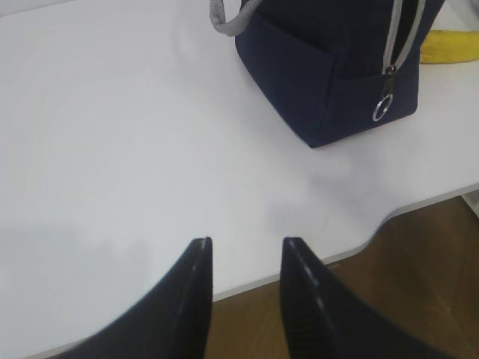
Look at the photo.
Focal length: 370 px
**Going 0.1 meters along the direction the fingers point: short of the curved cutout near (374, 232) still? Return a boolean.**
True

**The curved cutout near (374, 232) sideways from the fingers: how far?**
0.129 meters to the right.

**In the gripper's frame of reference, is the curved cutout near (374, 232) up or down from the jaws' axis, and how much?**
0.118 meters down.

